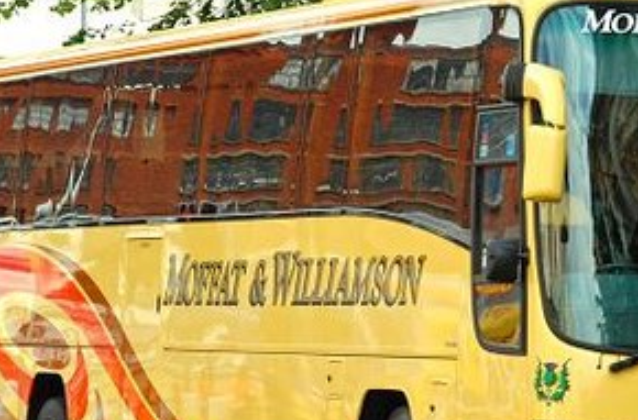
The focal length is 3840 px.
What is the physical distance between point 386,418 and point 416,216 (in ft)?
4.64

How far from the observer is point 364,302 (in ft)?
72.6

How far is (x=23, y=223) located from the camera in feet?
93.0

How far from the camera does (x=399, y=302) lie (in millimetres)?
21614

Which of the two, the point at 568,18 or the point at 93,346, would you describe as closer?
the point at 568,18

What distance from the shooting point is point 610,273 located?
19944 millimetres

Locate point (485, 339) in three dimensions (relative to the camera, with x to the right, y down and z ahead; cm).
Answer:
(88, 69, 2047)

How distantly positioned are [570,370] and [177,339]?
5.88 m

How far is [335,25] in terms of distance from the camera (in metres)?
23.0

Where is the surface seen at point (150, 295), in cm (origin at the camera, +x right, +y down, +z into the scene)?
(-112, 57, 2574)

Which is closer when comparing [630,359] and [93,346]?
[630,359]

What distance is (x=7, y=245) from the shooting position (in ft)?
94.2

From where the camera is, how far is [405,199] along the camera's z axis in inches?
848

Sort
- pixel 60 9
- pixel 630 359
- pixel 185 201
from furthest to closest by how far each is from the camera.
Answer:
pixel 60 9, pixel 185 201, pixel 630 359

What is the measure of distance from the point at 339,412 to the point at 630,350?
307 centimetres

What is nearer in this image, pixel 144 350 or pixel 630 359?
pixel 630 359

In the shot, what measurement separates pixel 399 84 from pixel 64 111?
6274 mm

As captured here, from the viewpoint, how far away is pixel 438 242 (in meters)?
21.1

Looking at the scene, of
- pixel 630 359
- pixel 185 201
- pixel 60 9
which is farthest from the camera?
pixel 60 9

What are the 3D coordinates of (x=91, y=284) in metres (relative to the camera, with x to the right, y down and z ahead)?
(-1.58, 0.52, 26.82)

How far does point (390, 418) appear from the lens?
22.0 m

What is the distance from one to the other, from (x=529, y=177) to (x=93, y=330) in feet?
26.6

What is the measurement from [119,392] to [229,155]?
2738 mm
